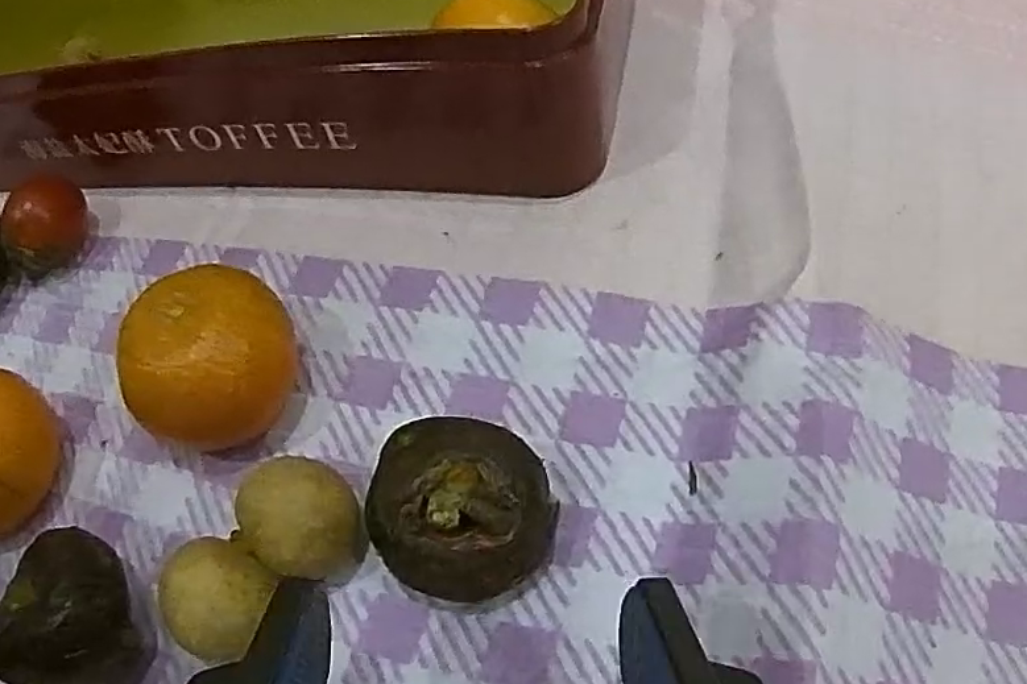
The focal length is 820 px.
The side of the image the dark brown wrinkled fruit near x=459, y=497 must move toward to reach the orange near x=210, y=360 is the left.
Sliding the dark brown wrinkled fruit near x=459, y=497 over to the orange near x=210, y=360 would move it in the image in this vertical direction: up.
